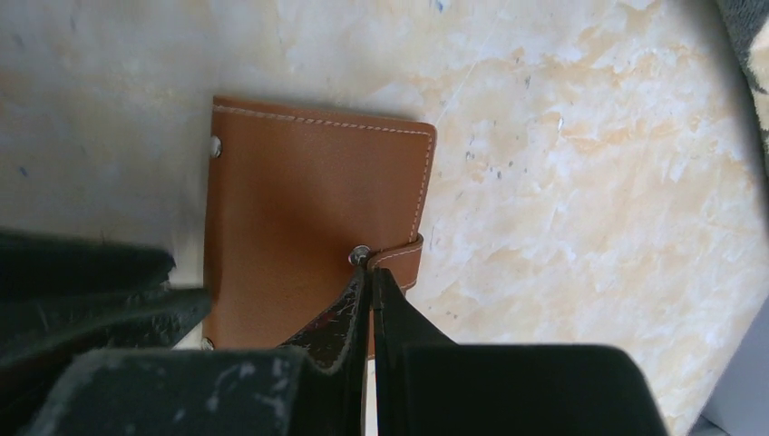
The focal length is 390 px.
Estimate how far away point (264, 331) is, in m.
0.15
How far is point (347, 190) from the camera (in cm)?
14.6
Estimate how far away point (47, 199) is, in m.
0.12
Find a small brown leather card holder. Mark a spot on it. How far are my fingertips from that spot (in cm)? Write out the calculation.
Where the fingertips would meet: at (374, 275), depth ≈ 14.9 cm
Small brown leather card holder: at (318, 173), depth ≈ 14.0 cm
Ahead = object depth - fingertip depth = 14.0 - 14.9 = -0.9 cm
Right of the fingertips ≈ -2.0 cm
Down from the fingertips ≈ -3.7 cm
Total distance = √(ahead² + right² + down²) = √((-0.9)² + (-2.0)² + (-3.7)²) = 4.3 cm
